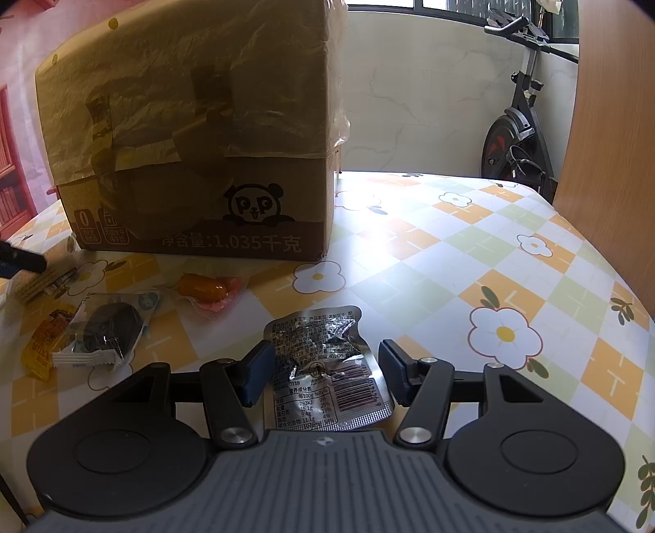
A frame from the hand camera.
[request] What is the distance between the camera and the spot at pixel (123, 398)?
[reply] 65 millimetres
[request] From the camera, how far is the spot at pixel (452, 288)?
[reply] 207 millimetres
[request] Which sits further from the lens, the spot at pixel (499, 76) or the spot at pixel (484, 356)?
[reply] the spot at pixel (499, 76)
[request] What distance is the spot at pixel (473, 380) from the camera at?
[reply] 84 millimetres
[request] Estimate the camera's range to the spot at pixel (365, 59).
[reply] 1217 millimetres
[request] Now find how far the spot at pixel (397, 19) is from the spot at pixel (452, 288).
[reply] 1513 millimetres
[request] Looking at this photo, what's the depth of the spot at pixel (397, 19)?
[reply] 1060 millimetres
